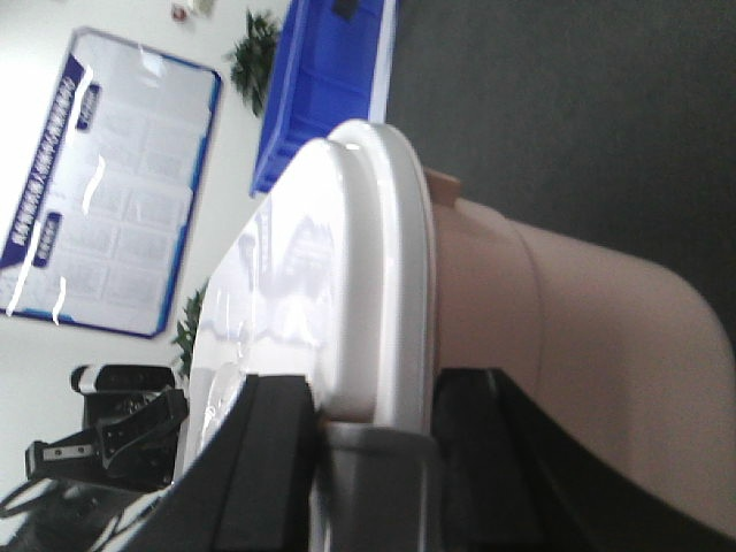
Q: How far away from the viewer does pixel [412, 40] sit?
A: 32.3 inches
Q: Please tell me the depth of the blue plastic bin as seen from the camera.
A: 35.1 inches
